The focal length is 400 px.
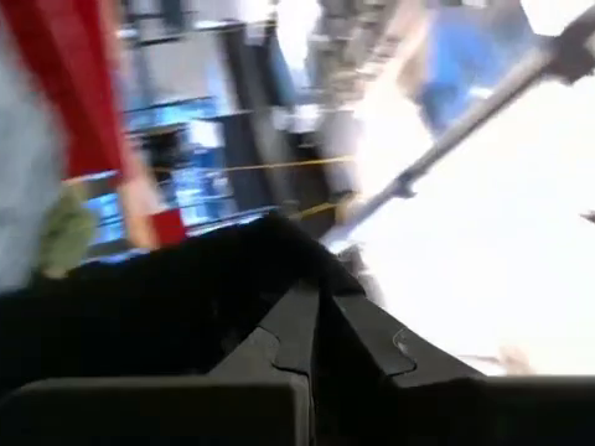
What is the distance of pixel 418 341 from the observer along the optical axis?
0.069m

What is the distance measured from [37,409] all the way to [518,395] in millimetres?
42

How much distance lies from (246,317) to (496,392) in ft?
0.353

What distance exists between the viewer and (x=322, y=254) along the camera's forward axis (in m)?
0.113

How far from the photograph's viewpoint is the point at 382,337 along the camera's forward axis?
7.0 centimetres

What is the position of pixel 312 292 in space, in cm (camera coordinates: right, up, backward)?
(0.3, -1.6, -9.3)

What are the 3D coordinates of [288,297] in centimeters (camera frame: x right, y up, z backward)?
(-0.2, -1.7, -8.8)

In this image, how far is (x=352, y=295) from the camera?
0.299 ft

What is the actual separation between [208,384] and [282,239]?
89 mm

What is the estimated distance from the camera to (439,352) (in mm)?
66

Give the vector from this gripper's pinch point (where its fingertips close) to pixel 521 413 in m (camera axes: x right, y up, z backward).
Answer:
(0.014, 0.003, 0.074)

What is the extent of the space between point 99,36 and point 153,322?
64.2 cm

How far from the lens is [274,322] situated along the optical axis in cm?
7.6

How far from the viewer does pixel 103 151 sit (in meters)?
0.509

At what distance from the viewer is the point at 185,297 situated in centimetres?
13.8

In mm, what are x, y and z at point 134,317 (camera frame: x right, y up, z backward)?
(-57, -33, -137)

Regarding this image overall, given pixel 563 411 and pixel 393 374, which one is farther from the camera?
pixel 393 374

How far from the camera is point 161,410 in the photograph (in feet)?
0.113

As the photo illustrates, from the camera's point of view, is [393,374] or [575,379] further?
[393,374]

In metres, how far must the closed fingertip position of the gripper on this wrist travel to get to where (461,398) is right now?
0.072

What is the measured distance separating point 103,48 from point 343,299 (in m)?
0.682
